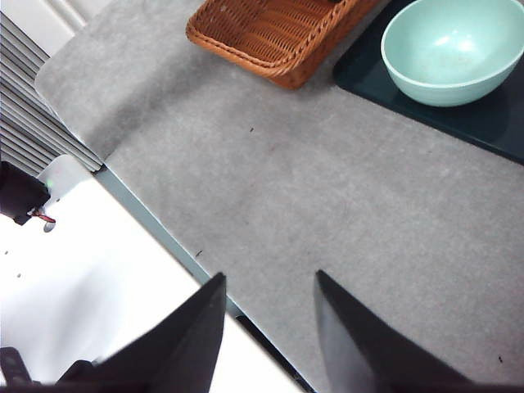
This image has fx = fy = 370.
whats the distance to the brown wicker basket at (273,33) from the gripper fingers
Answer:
0.442 meters.
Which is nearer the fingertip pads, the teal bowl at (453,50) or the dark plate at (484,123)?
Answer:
The dark plate.
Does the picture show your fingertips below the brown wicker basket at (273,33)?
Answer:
Yes.
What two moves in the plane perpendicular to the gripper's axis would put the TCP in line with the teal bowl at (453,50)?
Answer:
0.188 meters right, 0.073 meters up.
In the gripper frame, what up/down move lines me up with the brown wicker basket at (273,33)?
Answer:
0.095 meters up.
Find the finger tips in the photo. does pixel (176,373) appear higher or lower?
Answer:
Lower.
